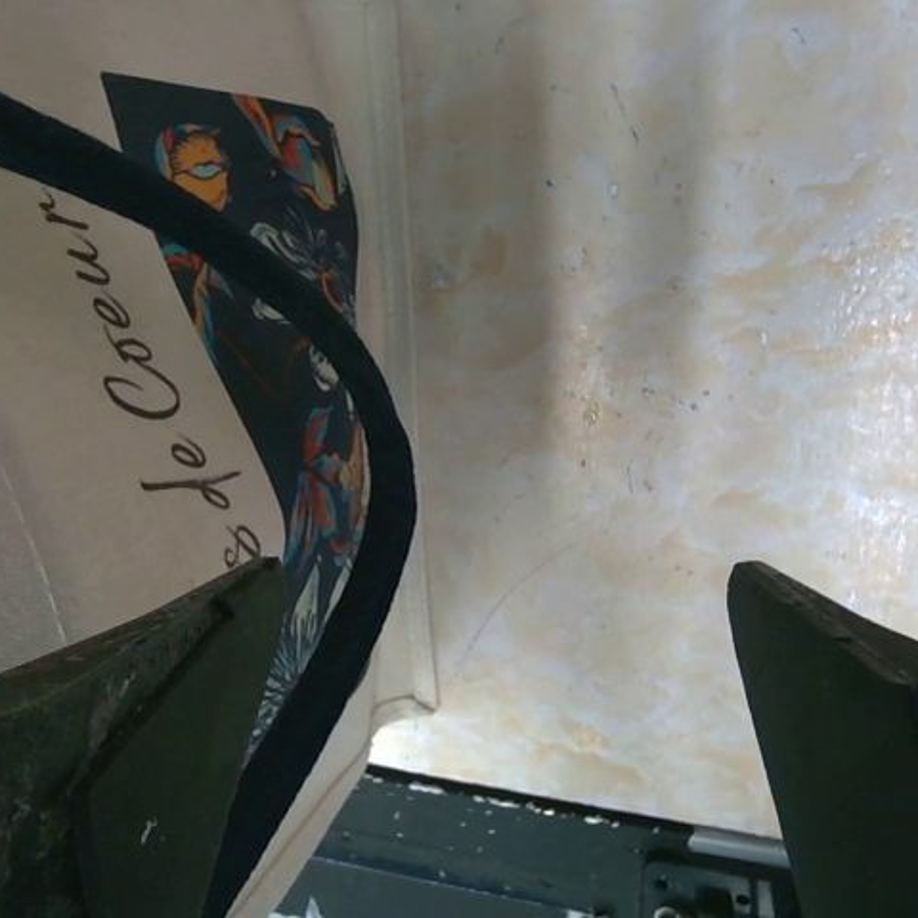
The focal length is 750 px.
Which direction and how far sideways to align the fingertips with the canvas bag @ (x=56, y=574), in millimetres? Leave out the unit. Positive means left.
77
